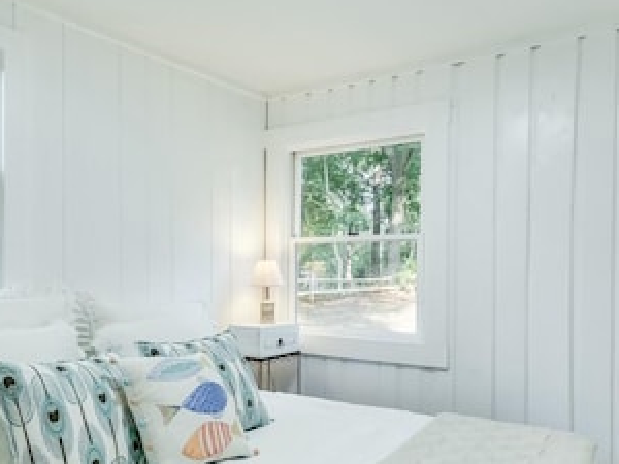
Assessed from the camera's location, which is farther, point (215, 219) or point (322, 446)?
point (215, 219)

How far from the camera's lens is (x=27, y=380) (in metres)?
1.61

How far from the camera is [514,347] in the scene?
2946 millimetres

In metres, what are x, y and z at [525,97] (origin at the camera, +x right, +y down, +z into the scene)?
(1.08, -0.66, 2.98)

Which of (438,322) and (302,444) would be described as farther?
(438,322)

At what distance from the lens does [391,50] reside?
124 inches

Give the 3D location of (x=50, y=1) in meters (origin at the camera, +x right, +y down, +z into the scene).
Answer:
(-1.13, -1.00, 2.54)

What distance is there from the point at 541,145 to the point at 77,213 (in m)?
2.27

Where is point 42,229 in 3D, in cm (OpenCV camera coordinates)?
(-119, 0, 254)

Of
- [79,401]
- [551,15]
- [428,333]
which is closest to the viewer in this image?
[79,401]

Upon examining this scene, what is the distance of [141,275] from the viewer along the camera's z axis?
2.99m

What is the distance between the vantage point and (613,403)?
2.68 m

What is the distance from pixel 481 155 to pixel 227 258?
159cm

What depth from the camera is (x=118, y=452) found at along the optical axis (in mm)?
1705

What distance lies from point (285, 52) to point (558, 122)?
143cm

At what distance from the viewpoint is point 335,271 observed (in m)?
3.70

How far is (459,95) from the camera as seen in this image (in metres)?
3.18

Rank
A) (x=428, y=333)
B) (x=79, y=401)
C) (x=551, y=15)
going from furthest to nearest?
(x=428, y=333) > (x=551, y=15) > (x=79, y=401)

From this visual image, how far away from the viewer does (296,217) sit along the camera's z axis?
3.86 metres

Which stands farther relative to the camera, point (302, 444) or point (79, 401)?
point (302, 444)

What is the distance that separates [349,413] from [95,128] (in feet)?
5.89

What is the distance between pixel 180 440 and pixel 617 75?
248 centimetres

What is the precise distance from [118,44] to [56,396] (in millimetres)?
1937
